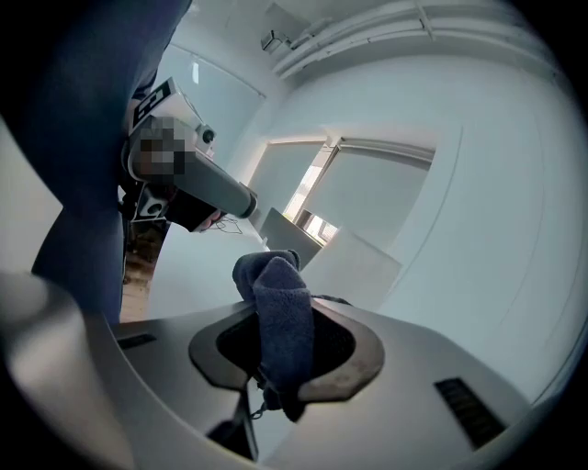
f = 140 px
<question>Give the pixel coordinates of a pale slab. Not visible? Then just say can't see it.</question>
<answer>(354, 265)</answer>
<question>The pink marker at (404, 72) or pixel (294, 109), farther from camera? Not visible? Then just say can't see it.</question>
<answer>can't see it</answer>
